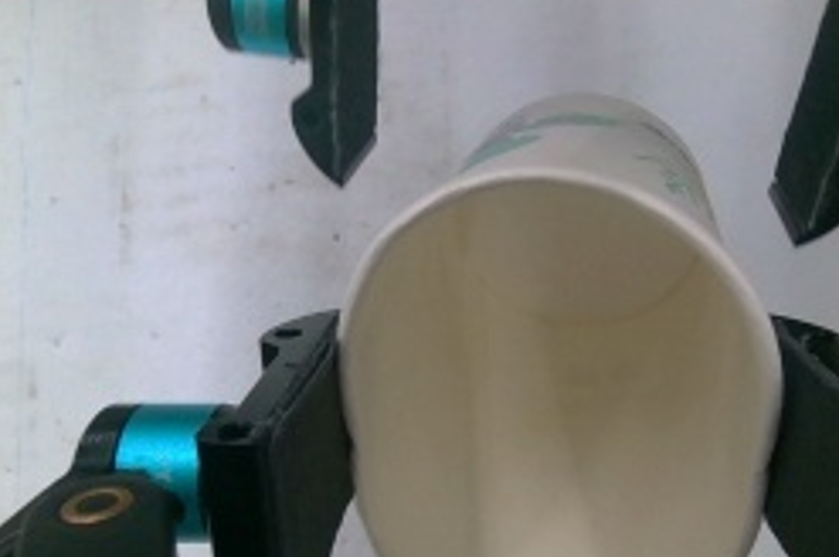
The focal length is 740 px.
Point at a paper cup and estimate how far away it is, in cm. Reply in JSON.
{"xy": [565, 371], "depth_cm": 15.8}
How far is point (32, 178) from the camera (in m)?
0.272
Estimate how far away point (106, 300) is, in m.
0.265
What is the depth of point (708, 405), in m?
0.116
